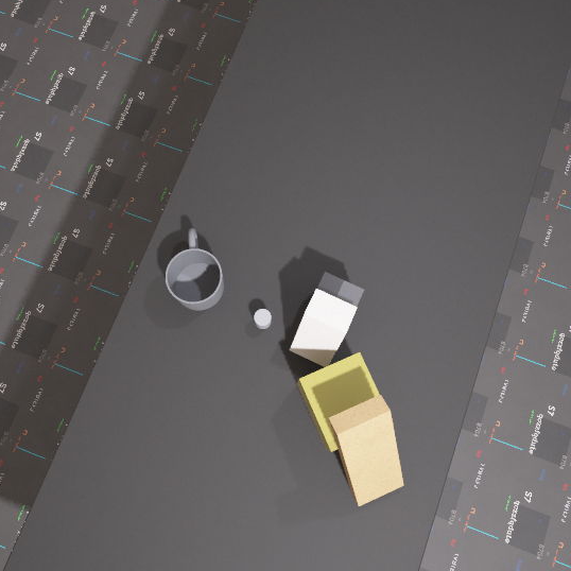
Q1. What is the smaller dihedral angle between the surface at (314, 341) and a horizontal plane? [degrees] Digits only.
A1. 67

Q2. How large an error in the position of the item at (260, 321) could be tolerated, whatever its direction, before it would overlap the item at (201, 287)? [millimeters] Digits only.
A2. 57

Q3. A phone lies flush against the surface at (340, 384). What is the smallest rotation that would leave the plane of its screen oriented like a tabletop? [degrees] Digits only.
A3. 0

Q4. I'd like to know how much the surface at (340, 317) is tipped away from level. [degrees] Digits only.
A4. 23

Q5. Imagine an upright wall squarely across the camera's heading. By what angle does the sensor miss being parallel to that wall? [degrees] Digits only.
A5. 77

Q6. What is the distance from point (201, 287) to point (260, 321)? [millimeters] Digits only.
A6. 105

